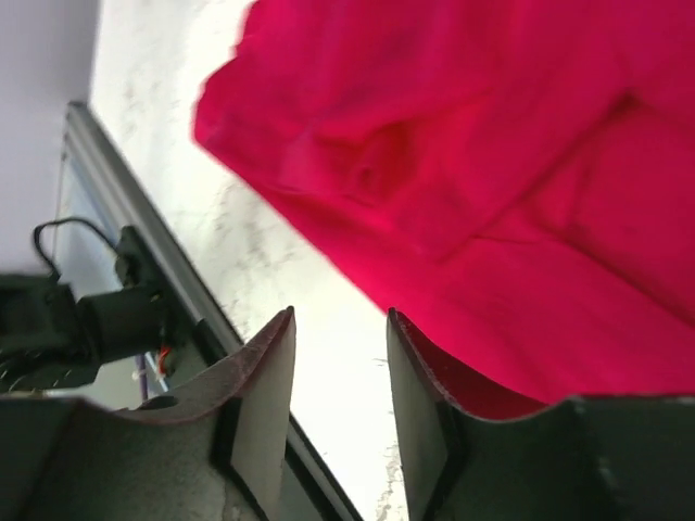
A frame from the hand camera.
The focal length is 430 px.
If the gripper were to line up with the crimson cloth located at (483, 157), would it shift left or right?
right
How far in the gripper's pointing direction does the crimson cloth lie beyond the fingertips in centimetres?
5.7
